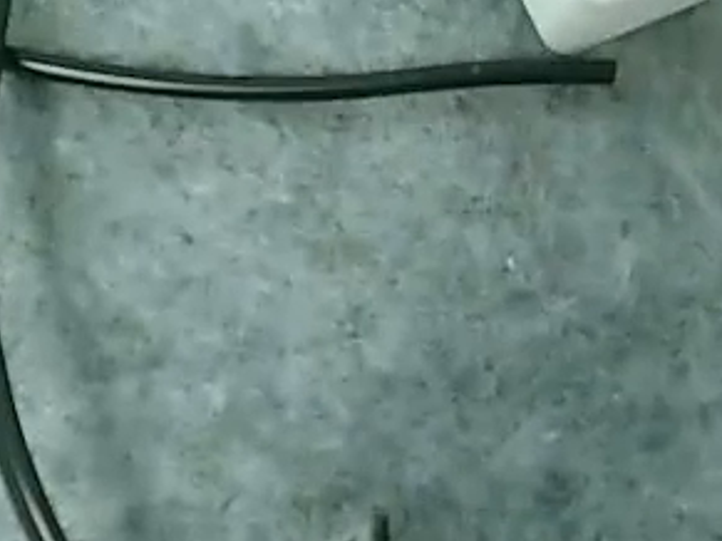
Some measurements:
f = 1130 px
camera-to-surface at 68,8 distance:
5.8 inches
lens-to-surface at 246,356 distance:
5.7 inches
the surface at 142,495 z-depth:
5.6 inches
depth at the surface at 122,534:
5.6 inches
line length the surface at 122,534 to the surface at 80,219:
1.5 inches
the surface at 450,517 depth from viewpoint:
5.7 inches
